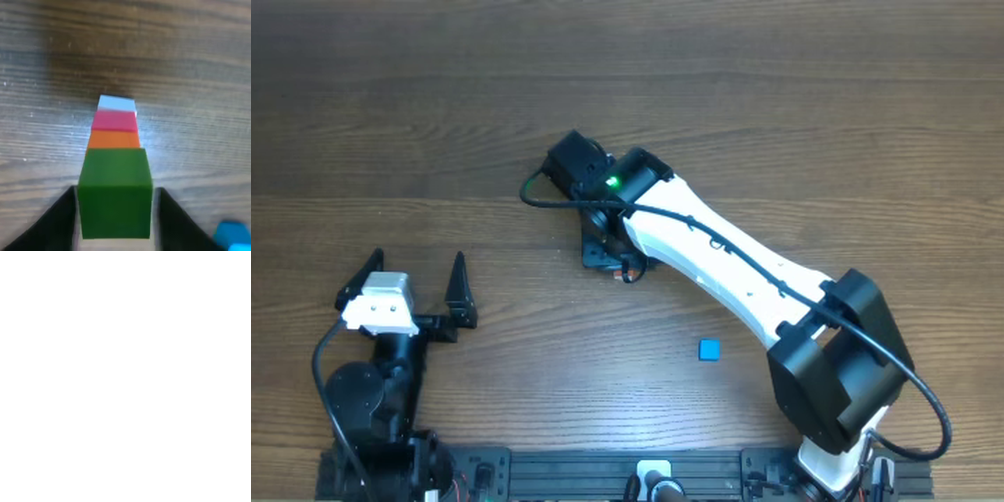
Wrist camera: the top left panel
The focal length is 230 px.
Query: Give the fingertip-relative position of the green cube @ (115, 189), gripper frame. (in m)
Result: 0.000 m left, 0.016 m up, 0.012 m back.
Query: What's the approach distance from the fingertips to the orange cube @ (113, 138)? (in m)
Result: 0.024 m.
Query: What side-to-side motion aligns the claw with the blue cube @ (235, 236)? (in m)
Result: 0.108 m right.
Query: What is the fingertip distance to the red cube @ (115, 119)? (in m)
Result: 0.050 m.
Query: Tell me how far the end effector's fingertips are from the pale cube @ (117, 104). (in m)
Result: 0.076 m.
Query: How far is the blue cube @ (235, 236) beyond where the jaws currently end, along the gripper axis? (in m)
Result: 0.065 m.
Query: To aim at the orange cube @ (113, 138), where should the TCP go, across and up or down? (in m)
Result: 0.001 m left, 0.016 m up.
